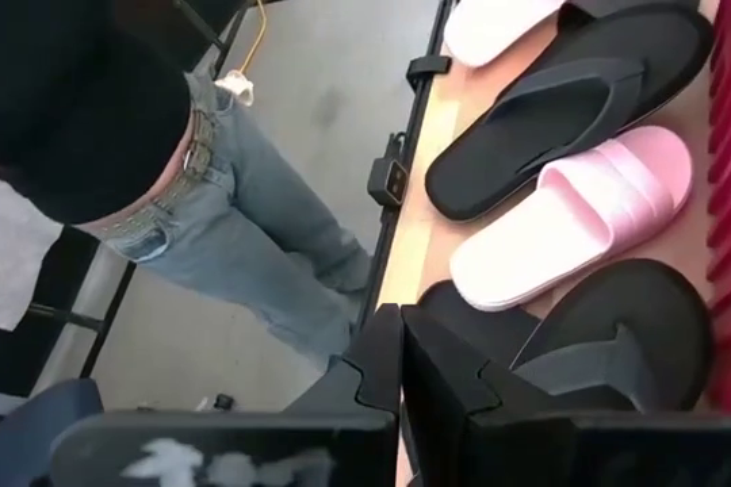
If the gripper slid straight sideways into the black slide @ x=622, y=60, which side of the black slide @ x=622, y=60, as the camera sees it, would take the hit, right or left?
left
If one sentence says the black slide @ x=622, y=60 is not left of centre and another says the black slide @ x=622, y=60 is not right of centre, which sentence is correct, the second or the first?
the first
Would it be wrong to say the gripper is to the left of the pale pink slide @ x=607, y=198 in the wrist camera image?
no
